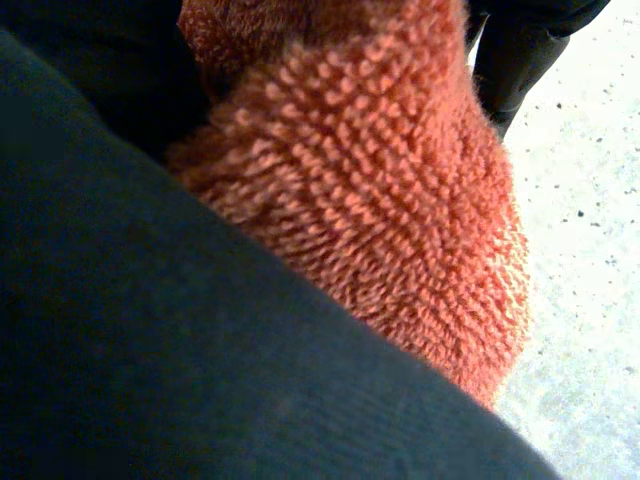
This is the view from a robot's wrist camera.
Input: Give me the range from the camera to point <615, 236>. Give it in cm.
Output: 44.9
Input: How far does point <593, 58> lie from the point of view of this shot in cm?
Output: 47.2
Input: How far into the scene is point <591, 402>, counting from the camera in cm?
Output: 43.4
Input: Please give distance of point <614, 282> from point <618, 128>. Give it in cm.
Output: 18.2
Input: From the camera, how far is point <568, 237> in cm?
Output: 45.4
